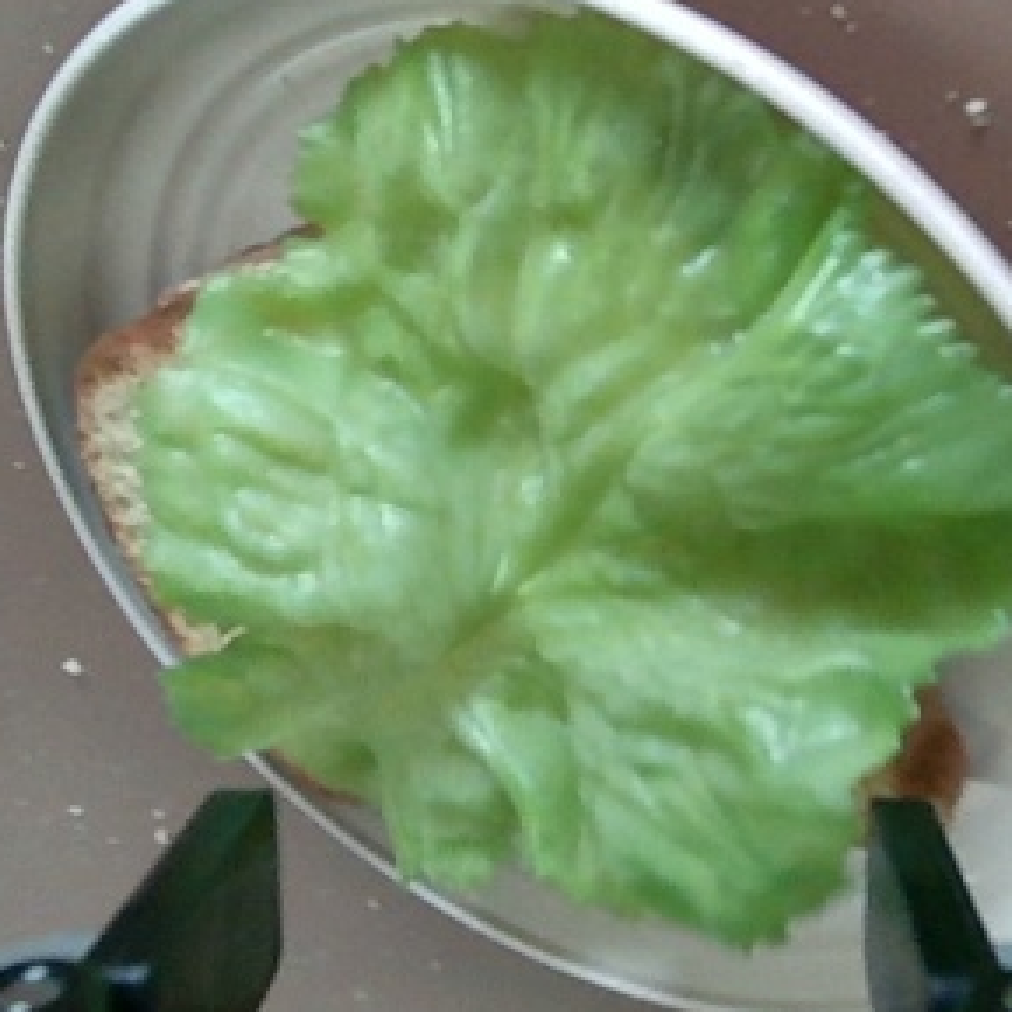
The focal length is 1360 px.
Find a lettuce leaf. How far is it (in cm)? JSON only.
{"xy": [586, 488], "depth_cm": 17.3}
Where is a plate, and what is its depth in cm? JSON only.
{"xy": [159, 145], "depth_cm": 21.0}
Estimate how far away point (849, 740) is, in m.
0.165
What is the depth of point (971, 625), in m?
0.159
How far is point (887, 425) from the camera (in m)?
0.154
